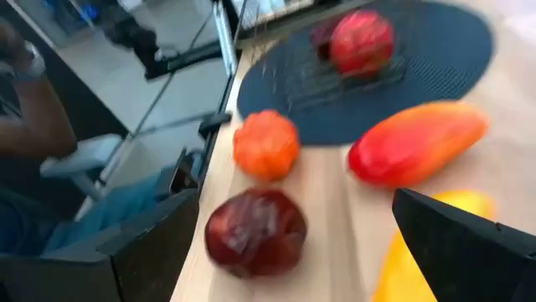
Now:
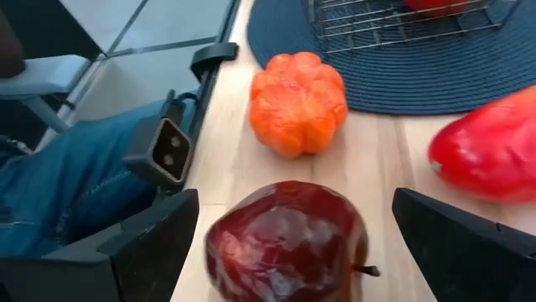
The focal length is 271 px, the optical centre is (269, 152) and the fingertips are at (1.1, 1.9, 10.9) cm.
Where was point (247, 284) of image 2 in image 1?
[225, 242]
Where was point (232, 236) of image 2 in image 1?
[217, 218]
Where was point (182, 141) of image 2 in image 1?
[192, 182]
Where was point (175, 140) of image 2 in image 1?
[187, 180]
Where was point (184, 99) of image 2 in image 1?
[193, 154]
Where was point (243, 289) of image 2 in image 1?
[222, 246]
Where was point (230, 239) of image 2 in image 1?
[216, 220]
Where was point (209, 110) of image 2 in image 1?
[212, 161]
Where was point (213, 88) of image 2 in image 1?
[214, 145]
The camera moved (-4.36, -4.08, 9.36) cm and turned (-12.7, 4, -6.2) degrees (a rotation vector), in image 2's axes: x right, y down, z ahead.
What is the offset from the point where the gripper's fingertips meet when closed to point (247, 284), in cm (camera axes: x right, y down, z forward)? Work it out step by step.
Same point in image 1: (225, 242)
Lens distortion: small
Without the rotation = (225, 242) rotated by (12.7, -4, 6.2) degrees = (202, 174)
Shift in y = 174 - 284 = -110 px
Pixels from centre = 174 - 152 = 22 px
Depth = (focal length × move down - pixels from centre × move ahead) / shift = (271 × (-4.08) - 22 × 9.36) / (-110) = (-1105.68 - 205.92) / (-110) = -1311.6 / (-110) = 11.9 cm
Right of the camera = (x - centre x) × depth / focal length = (247 - 269) × 11.9 / 271 = -1.0 cm
Down from the camera = (y - centre y) × depth / focal length = (284 - 152) × 11.9 / 271 = 5.8 cm
Offset = (right, down, depth) - fingertips = (-1.0, 5.8, 11.9) - (1.1, 1.9, 10.9) = (-2.1, 3.9, 1.0) cm
Between the fingers? no
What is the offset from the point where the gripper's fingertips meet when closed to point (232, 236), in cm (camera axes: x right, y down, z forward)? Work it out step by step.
Same point in image 1: (217, 218)
Lens distortion: small
Without the rotation = (217, 218) rotated by (12.7, -4, 6.2) degrees = (195, 150)
Shift in y = 150 - 236 = -86 px
Pixels from centre = 150 - 152 = -2 px
Depth = (focal length × move down - pixels from centre × move ahead) / shift = (271 × (-4.08) - (-2) × 9.36) / (-86) = (-1105.68 - (-18.72)) / (-86) = -1086.96 / (-86) = 12.6 cm
Right of the camera = (x - centre x) × depth / focal length = (232 - 269) × 12.6 / 271 = -1.7 cm
Down from the camera = (y - centre y) × depth / focal length = (236 - 152) × 12.6 / 271 = 3.9 cm
Offset = (right, down, depth) - fingertips = (-1.7, 3.9, 12.6) - (1.1, 1.9, 10.9) = (-2.8, 2.0, 1.7) cm
Between the fingers? no
